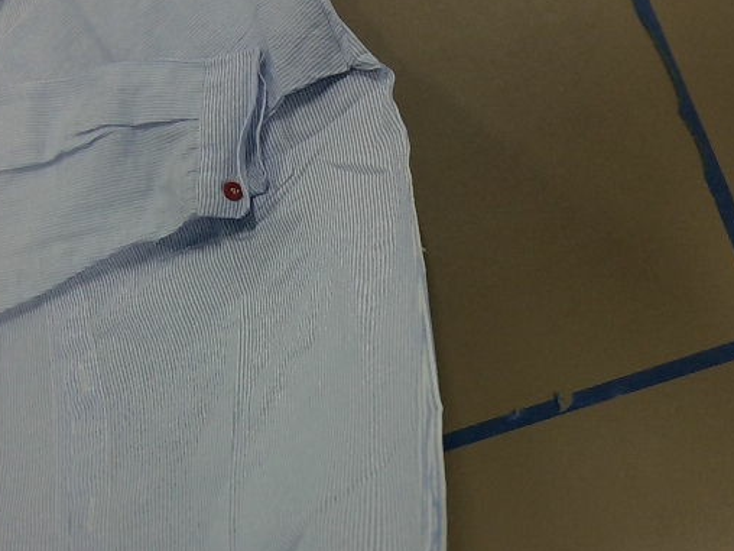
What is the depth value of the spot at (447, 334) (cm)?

The spot at (447, 334) is at a depth of 40.6 centimeters.

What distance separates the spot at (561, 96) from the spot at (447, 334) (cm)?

In the real scene, the spot at (561, 96) and the spot at (447, 334) are separated by 16.2 centimeters, point to point.

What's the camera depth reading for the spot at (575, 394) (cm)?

The camera is separated from the spot at (575, 394) by 38.5 centimeters.

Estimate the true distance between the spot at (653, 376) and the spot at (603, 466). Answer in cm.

distance from the spot at (653, 376) to the spot at (603, 466) is roughly 5.9 centimeters

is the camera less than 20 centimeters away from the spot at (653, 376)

no

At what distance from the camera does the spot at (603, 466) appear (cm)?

Judging by eye, the spot at (603, 466) is 37.7 centimeters from the camera.

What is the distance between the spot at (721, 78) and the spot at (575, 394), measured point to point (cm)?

In the real scene, the spot at (721, 78) and the spot at (575, 394) are separated by 20.4 centimeters, point to point.

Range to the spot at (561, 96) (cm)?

The spot at (561, 96) is at a depth of 41.2 centimeters.

